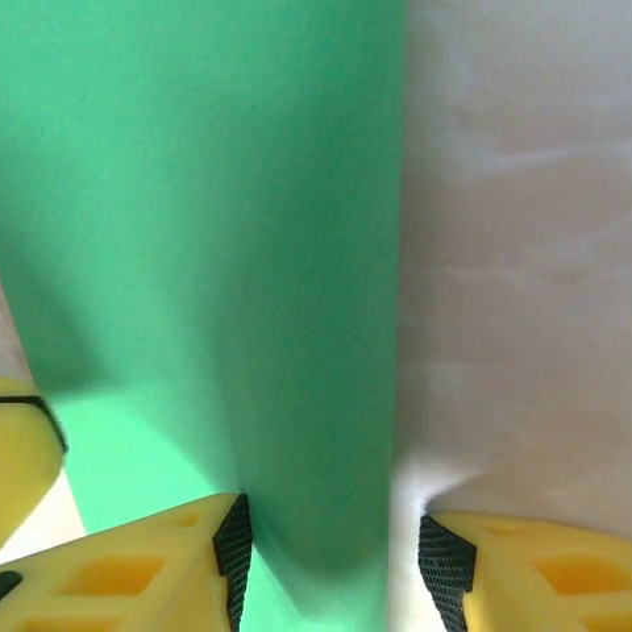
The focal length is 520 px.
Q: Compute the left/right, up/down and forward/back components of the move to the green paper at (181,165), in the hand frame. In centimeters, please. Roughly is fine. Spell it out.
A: left by two centimetres; up by six centimetres; forward by zero centimetres
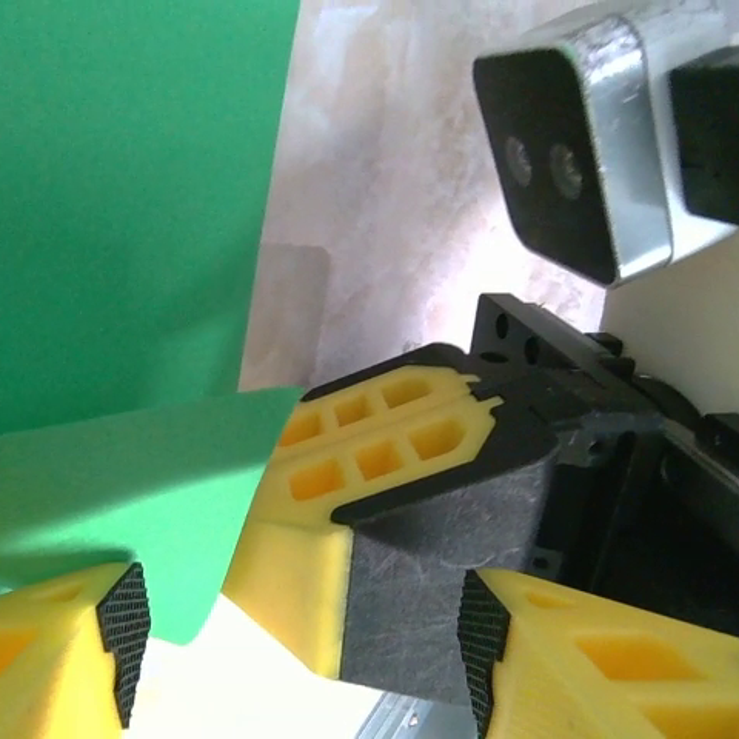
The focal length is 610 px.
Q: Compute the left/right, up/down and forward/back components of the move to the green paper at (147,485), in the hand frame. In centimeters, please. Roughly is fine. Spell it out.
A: left by two centimetres; up by two centimetres; forward by zero centimetres
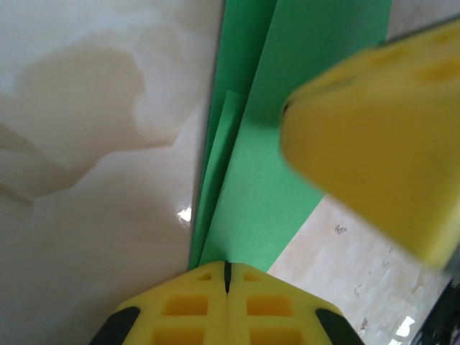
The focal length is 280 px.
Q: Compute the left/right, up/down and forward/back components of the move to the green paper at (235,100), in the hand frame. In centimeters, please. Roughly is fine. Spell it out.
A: right by zero centimetres; up by five centimetres; forward by one centimetre
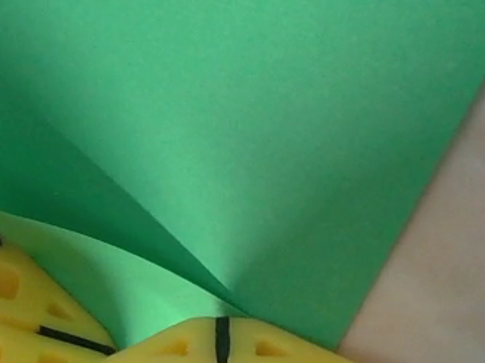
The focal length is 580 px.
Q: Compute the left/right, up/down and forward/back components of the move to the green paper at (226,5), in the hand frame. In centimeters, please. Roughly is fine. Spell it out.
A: right by zero centimetres; up by five centimetres; forward by one centimetre
